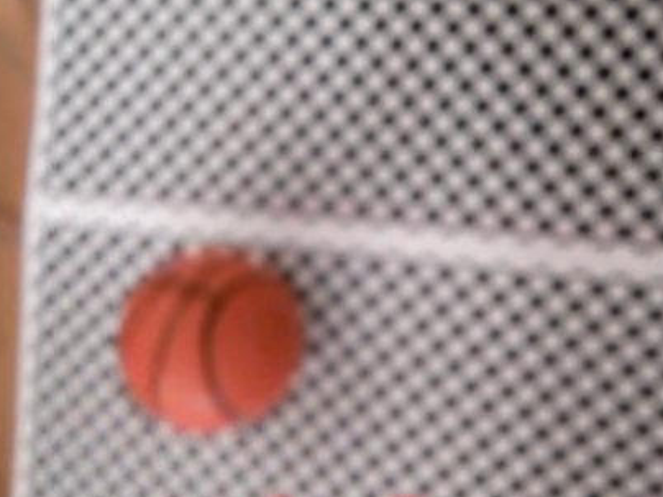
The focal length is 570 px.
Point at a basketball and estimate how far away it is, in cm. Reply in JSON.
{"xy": [210, 338], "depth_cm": 15.9}
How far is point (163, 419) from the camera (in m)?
0.166
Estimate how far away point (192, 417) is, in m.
0.163
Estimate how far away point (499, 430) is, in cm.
20.5
